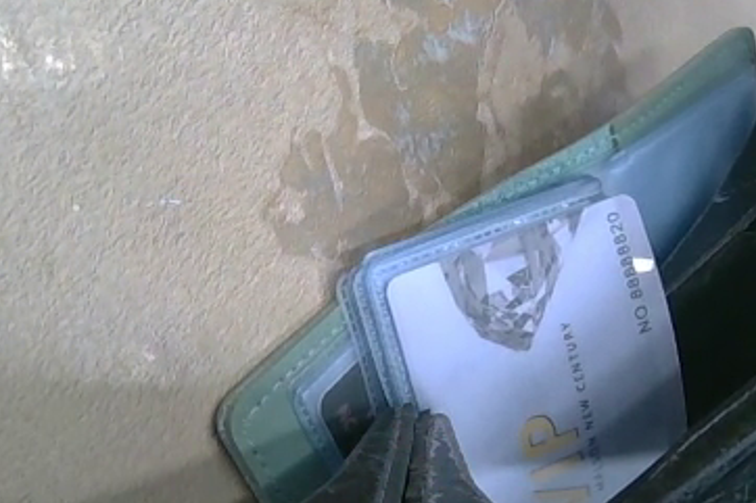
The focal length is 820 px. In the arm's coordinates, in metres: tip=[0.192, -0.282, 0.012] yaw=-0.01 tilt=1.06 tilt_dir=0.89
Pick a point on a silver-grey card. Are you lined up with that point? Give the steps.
Silver-grey card: at (548, 341)
Going straight down, the gripper lands at: (371, 421)
Gap right in the image: about 0.023 m
Gap up in the image: about 0.015 m
Image right, in the arm's axes = (cos(yaw), sin(yaw)) = (cos(-0.01), sin(-0.01)) = (1.000, -0.010)
Image up, in the arm's axes = (-sin(yaw), cos(yaw)) = (0.010, 1.000)
Move = gap right * image right + gap up * image up = 0.023 * (1.000, -0.010) + 0.015 * (0.010, 1.000) = (0.023, 0.015) m
Target = tip + move = (0.192, -0.282) + (0.023, 0.015) = (0.215, -0.267) m
Distance to move = sqrt(0.023^2 + 0.015^2) = 0.027 m
Lined up (within 0.02 m)? 0.027 >= 0.02, so no
